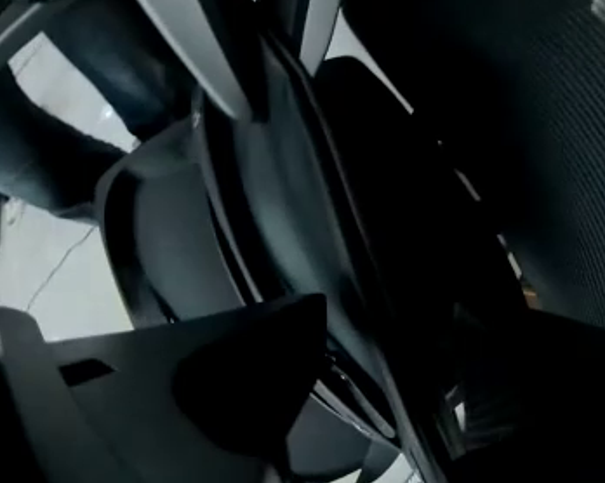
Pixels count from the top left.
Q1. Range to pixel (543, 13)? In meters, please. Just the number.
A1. 0.070

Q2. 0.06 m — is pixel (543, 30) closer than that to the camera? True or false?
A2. False.

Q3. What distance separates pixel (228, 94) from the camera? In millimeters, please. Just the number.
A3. 126

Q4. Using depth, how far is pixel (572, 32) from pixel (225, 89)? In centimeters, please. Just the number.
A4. 20.0

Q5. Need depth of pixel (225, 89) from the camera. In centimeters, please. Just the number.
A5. 12.3

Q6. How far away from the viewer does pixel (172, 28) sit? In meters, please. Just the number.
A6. 0.093

